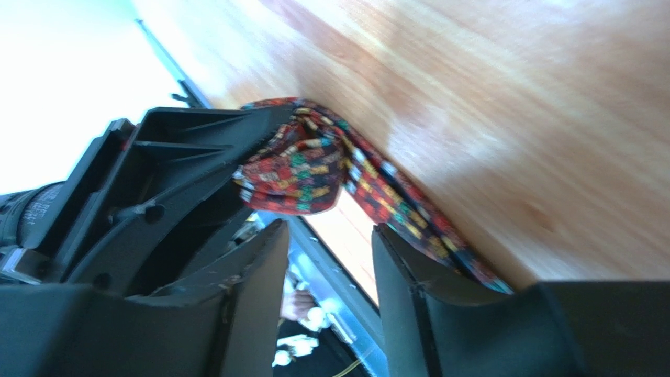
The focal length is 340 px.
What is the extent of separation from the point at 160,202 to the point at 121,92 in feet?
2.515

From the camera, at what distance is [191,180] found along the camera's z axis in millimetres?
151

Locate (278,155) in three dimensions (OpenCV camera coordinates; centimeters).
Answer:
(-2.4, -1.5, 15.5)

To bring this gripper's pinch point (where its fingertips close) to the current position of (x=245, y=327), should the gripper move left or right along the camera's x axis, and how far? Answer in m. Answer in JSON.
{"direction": "left", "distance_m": 0.021}

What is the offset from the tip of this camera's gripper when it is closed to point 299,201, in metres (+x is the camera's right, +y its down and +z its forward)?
(-0.015, -0.010, 0.016)

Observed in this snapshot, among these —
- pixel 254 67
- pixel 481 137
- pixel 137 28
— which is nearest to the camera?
pixel 481 137

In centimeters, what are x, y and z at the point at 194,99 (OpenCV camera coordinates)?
(-22.8, -14.7, 56.3)

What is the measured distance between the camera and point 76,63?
708mm

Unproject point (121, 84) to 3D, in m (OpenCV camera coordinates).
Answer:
(-0.473, -0.234, 0.757)

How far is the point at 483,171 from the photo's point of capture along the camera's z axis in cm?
9.6

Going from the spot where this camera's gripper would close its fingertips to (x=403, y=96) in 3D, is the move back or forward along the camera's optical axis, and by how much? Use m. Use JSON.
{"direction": "back", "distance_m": 0.043}

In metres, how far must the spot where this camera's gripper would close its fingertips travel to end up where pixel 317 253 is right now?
0.295

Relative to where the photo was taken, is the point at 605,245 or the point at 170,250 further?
the point at 170,250

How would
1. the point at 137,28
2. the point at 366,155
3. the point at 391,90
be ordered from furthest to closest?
the point at 137,28 > the point at 366,155 > the point at 391,90

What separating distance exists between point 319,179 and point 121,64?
0.793 m

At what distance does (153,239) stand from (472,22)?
14.4cm

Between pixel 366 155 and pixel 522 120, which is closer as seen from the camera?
pixel 522 120

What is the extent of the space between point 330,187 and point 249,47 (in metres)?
0.104

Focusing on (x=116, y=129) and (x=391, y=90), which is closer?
(x=391, y=90)

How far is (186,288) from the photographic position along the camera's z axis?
0.073 m

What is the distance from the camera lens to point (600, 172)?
67mm

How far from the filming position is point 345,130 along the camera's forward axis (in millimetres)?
153

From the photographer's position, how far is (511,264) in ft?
0.363

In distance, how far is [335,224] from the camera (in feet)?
0.929

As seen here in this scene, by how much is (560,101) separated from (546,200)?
27mm

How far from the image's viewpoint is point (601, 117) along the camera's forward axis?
0.201ft

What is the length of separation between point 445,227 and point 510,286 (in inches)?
1.17
